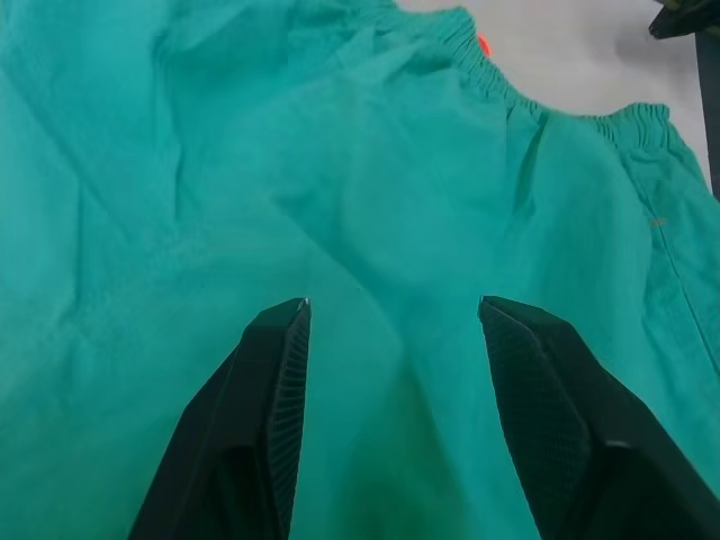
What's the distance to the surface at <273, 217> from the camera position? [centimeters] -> 14.0 centimeters
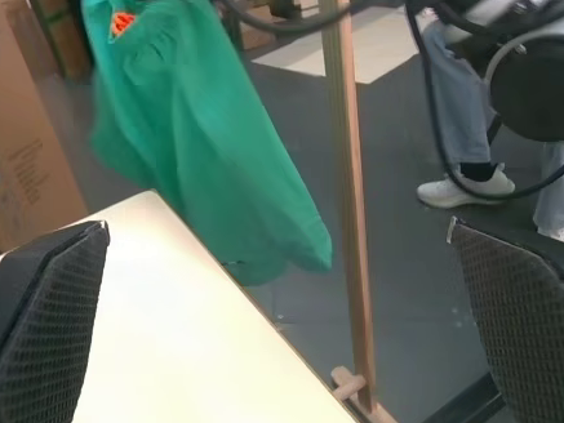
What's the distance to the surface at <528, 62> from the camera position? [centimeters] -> 26.4 centimeters
